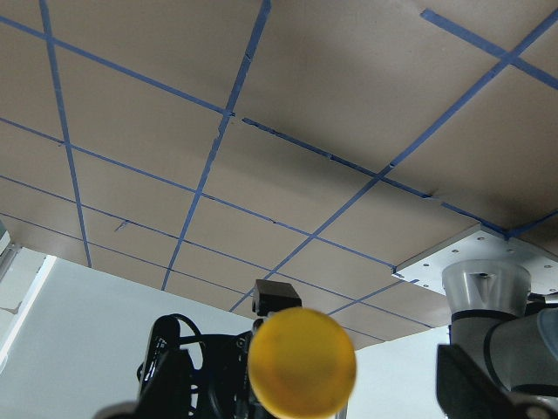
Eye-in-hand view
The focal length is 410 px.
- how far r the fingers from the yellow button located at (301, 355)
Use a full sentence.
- Measured at the fingertips, my distance to the yellow button located at (301, 355) is 19 mm.
